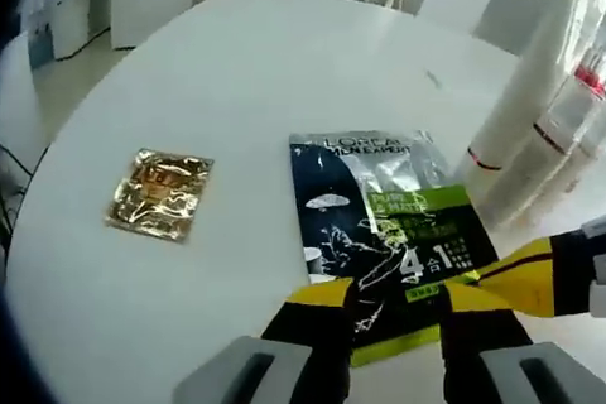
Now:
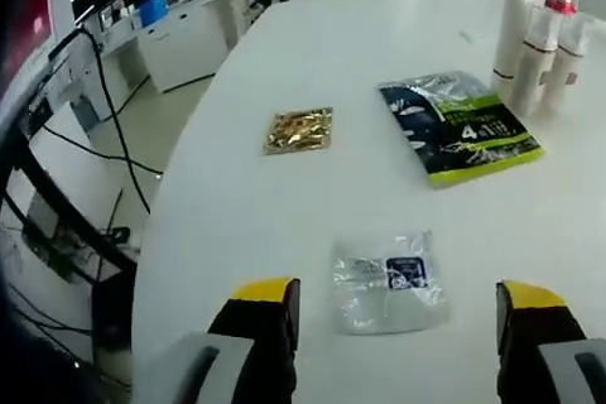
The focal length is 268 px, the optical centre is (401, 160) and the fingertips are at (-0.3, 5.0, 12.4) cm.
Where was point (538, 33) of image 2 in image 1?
[560, 118]
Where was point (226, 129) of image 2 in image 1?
[89, 154]
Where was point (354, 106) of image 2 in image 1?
[246, 166]
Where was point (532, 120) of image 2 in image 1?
[504, 234]
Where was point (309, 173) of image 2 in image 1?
[145, 279]
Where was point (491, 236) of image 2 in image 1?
out of view
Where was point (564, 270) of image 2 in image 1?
out of view
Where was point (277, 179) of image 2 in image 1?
[102, 277]
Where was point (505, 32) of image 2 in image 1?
[510, 101]
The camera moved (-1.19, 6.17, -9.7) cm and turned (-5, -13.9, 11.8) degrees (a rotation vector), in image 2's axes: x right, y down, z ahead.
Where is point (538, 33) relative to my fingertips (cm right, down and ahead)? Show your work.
In image 1: (560, 118)
Lens distortion: too large to triangulate
Estimated depth ≈ 20.0 cm
Right of the camera ≈ 12.5 cm
Down from the camera ≈ -11.6 cm
Offset = (right, down, depth) − fingertips = (12.5, -11.6, 20.0) − (-0.3, 5.0, 12.4) = (12.8, -16.6, 7.6) cm
Would closing now pinch that exact spot? no
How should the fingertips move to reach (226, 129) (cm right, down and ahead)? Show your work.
In image 1: (89, 154)
Lens distortion: too large to triangulate
Estimated depth ≈ 23.8 cm
Right of the camera ≈ -18.5 cm
Down from the camera ≈ -3.3 cm
Offset = (right, down, depth) − fingertips = (-18.5, -3.3, 23.8) − (-0.3, 5.0, 12.4) = (-18.2, -8.3, 11.4) cm
Would closing now pinch that exact spot? no
